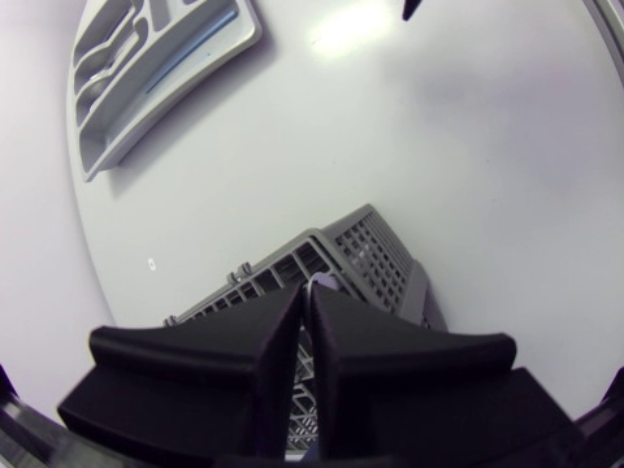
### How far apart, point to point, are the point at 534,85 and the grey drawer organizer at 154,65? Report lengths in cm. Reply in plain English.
About 41.4 cm.

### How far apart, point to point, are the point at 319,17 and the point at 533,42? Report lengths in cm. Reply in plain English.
About 19.5 cm.

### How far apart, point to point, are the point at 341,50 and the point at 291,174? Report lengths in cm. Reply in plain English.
About 12.4 cm.

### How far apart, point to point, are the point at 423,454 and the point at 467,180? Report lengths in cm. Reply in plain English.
About 22.2 cm.

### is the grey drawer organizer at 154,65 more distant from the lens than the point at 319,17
Yes

